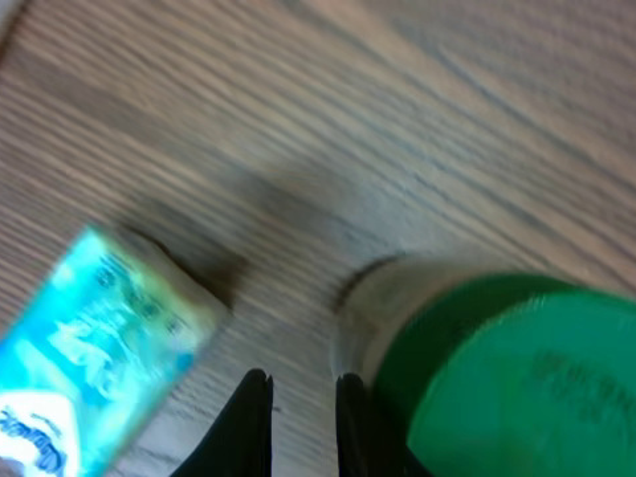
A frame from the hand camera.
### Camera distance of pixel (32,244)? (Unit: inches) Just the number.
6.0

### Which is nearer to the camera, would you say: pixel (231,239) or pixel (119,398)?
pixel (119,398)

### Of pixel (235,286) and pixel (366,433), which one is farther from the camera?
pixel (235,286)

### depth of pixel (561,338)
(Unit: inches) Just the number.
2.9

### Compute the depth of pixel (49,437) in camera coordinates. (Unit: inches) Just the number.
5.1

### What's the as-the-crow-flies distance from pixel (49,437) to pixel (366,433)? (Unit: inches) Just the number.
4.4

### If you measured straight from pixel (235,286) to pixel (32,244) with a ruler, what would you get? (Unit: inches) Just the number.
2.9

